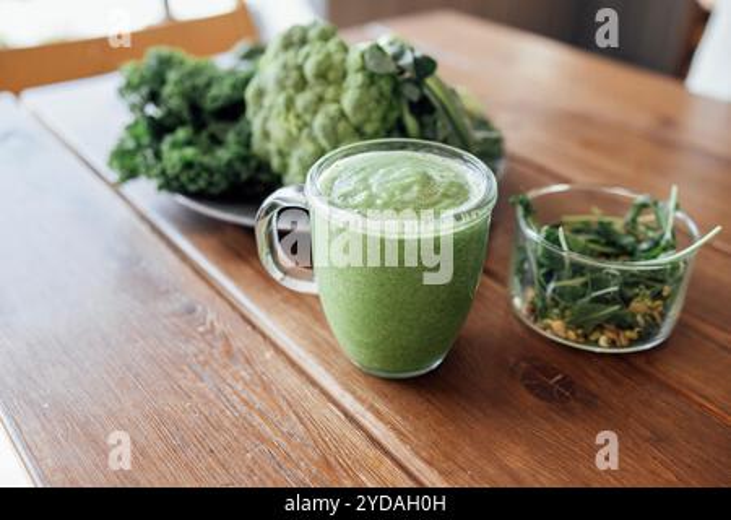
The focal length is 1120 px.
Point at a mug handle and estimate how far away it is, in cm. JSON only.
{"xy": [273, 239], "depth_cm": 58.5}
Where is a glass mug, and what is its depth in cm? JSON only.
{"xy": [387, 262], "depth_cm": 51.9}
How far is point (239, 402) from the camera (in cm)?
54.7
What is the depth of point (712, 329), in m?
0.603
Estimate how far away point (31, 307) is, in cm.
60.4
